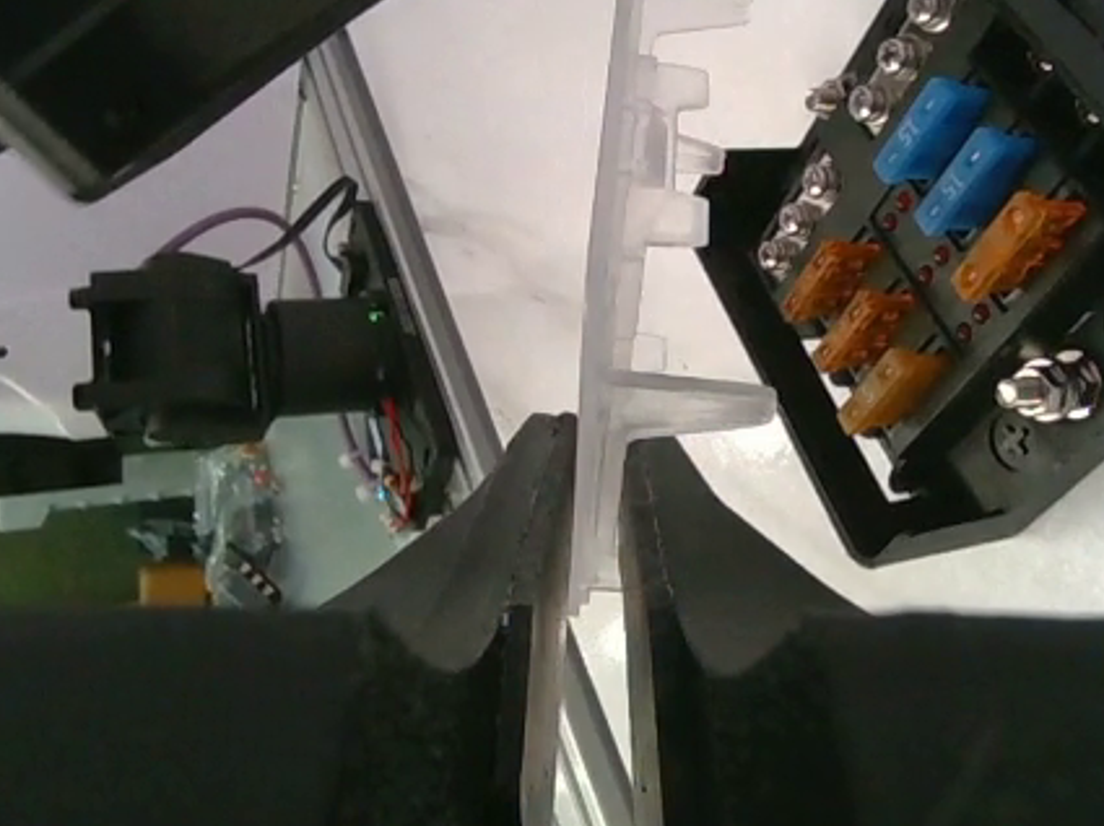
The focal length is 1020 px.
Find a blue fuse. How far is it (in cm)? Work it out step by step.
Position in the image: (975, 185)
Edges: (938, 235), (1012, 135)
Size in pixels = sqrt((1012 - 938)^2 + (235 - 135)^2) = 124 px
Real size: about 1.8 cm
Depth = focal length * real size / size in pixels = 1020 * 1.8 / 124 = 14.8 cm
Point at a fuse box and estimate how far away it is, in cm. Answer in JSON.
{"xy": [1019, 232], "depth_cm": 14.5}
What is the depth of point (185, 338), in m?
0.479
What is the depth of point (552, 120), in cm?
36.7
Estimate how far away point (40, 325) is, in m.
0.458
